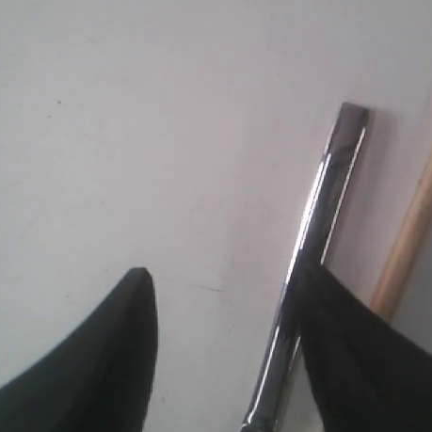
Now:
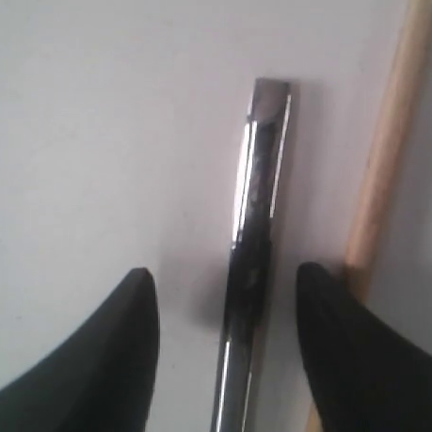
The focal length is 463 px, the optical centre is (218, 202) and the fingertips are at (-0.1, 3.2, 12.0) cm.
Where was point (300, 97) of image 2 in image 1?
[375, 122]
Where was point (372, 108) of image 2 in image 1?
[430, 139]
